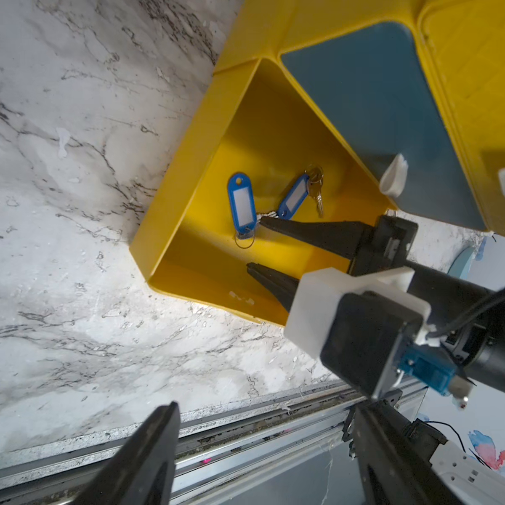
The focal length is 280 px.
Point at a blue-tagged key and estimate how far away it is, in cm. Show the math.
Position in the image: (240, 190)
Edge pixels: (236, 173), (248, 237)
Size in pixels = sqrt((248 - 236)^2 + (237 - 173)^2) = 65 px
True size ≈ 5.5 cm
Depth = focal length * true size / size in pixels = 280 * 5.5 / 65 = 23.7 cm
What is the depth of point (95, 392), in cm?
22.6
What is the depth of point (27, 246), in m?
0.17
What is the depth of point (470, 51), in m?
0.09
